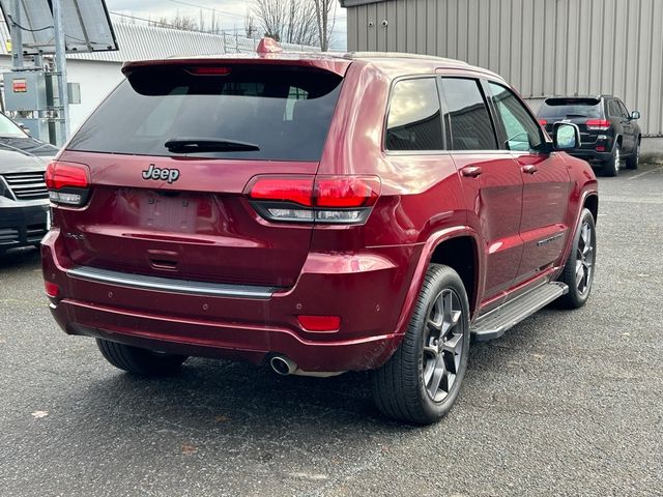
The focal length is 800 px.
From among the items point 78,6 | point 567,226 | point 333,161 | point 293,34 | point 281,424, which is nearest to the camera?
point 333,161

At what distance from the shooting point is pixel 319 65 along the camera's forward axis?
351cm

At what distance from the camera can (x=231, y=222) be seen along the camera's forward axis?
3.35 m

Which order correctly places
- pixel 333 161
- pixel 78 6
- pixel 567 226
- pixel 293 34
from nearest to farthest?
pixel 333 161 < pixel 567 226 < pixel 78 6 < pixel 293 34

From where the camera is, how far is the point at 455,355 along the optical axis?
4082 millimetres

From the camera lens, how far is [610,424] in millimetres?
3881

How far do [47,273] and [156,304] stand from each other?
733mm

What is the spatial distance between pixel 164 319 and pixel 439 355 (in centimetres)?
136

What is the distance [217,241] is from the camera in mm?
3365

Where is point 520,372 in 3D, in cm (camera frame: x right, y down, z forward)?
(110, 72, 469)

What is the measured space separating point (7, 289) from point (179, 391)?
326cm

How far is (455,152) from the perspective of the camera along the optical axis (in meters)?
4.12

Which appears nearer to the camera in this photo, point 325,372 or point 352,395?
point 325,372

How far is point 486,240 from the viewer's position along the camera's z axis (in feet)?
14.1

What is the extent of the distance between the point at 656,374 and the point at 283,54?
2794 millimetres

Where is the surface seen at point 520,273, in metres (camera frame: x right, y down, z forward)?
(1.18, 0.16, 5.00)

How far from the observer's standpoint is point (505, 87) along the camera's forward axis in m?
5.14

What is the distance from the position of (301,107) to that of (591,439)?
201 cm

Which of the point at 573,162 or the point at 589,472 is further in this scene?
the point at 573,162

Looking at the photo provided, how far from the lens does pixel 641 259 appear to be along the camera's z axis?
8.23m

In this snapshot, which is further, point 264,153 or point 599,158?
point 599,158

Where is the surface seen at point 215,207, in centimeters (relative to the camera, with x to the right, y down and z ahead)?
(-49, -17, 337)

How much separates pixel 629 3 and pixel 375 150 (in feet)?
62.2
